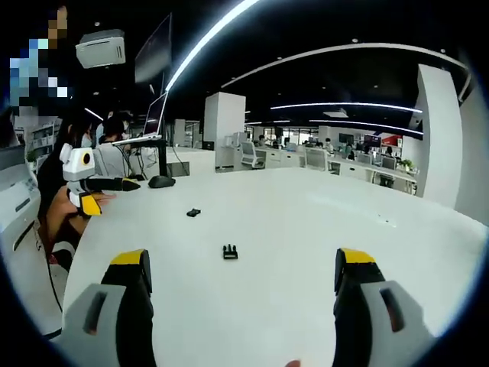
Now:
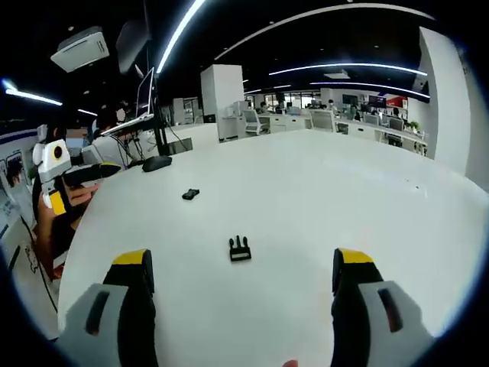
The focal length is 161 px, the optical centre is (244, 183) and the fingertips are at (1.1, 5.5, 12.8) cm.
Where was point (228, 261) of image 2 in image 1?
[221, 260]
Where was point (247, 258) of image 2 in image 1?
[235, 258]
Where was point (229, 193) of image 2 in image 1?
[224, 216]
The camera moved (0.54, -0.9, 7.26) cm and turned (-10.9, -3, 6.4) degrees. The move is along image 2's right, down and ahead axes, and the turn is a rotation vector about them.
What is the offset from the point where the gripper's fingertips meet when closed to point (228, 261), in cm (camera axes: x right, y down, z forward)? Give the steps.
In image 1: (221, 260)
Lens distortion: small
Corrected for the turn = (221, 260) rotated by (10.9, 3, -6.4) degrees = (237, 226)
Shift in y = 226 - 261 = -35 px
Pixels from centre = 226 - 183 = 43 px
Depth = (focal length · move down - pixels from centre · move ahead) / shift = (161 · (-0.9) - 43 · 7.26) / (-35) = (-144.9 - 312.18) / (-35) = -457.08 / (-35) = 13.1 cm
Right of the camera ≈ -1.4 cm
Down from the camera ≈ 7.0 cm
Offset = (right, down, depth) - fingertips = (-1.4, 7.0, 13.1) - (1.1, 5.5, 12.8) = (-2.5, 1.5, 0.3) cm
Is that point where the fingertips would close? maybe
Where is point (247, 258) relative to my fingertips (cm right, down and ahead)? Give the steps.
In image 1: (235, 258)
Lens distortion: too large to triangulate
Estimated depth ≈ 13.8 cm
Right of the camera ≈ 0.4 cm
Down from the camera ≈ 6.9 cm
Offset = (right, down, depth) - fingertips = (0.4, 6.9, 13.8) - (1.1, 5.5, 12.8) = (-0.7, 1.4, 1.0) cm
Is that point where the fingertips would close? maybe
